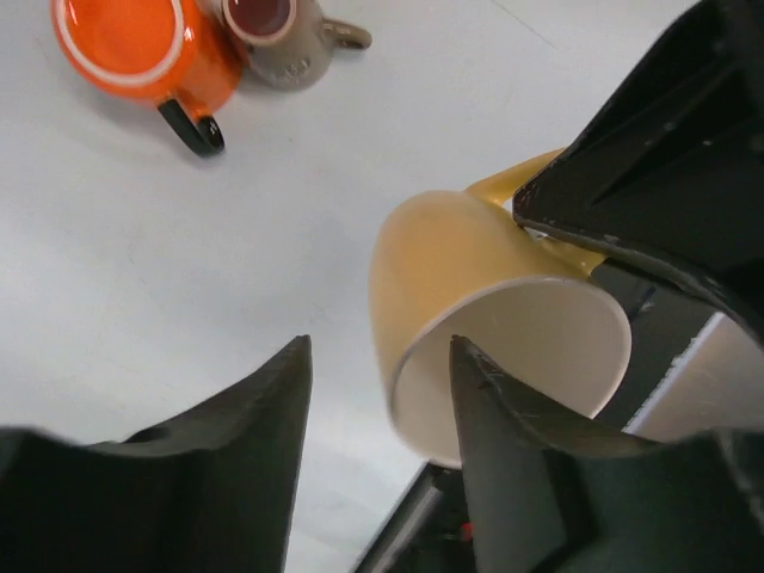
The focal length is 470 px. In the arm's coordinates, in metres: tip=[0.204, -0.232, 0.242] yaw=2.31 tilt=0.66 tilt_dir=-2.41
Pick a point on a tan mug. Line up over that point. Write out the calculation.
Tan mug: at (282, 36)
Spot straight below the gripper: (380, 345)
Error right in the picture ~ -0.056 m
Error up in the picture ~ 0.132 m
Picture right, in the arm's axes = (cos(yaw), sin(yaw)) = (cos(2.31), sin(2.31)) = (-0.674, 0.739)
Picture up, in the arm's axes = (-sin(yaw), cos(yaw)) = (-0.739, -0.674)
Move = error right * picture right + error up * picture up = -0.056 * (-0.674, 0.739) + 0.132 * (-0.739, -0.674) = (-0.060, -0.130) m
New position = tip + move = (0.204, -0.232) + (-0.060, -0.130) = (0.144, -0.362) m
Distance to move = sqrt((-0.060)**2 + (-0.130)**2) = 0.143 m
Lined up already (within 0.02 m)? 0.143 >= 0.02, so no
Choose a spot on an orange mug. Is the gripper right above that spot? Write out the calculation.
Orange mug: at (131, 42)
Spot straight below the gripper: (380, 345)
Error right in the picture ~ -0.141 m
Error up in the picture ~ 0.130 m
Picture right, in the arm's axes = (cos(yaw), sin(yaw)) = (cos(2.31), sin(2.31)) = (-0.674, 0.739)
Picture up, in the arm's axes = (-sin(yaw), cos(yaw)) = (-0.739, -0.674)
Move = error right * picture right + error up * picture up = -0.141 * (-0.674, 0.739) + 0.130 * (-0.739, -0.674) = (-0.001, -0.192) m
New position = tip + move = (0.204, -0.232) + (-0.001, -0.192) = (0.203, -0.424) m
Distance to move = sqrt((-0.001)**2 + (-0.192)**2) = 0.192 m
Lined up (within 0.02 m)? 0.192 >= 0.02, so no
